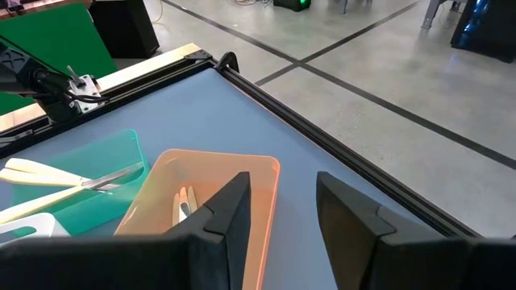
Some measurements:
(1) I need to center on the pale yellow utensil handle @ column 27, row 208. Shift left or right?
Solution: Left
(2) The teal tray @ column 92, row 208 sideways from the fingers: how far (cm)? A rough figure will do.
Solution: Left by 25 centimetres
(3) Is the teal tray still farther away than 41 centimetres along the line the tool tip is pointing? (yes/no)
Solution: No
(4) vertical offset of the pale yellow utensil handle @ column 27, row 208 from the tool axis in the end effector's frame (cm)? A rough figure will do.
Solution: Down by 14 centimetres
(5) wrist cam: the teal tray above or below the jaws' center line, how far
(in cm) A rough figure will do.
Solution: Down by 16 centimetres
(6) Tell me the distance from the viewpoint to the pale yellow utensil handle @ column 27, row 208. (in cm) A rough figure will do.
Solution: 34 centimetres
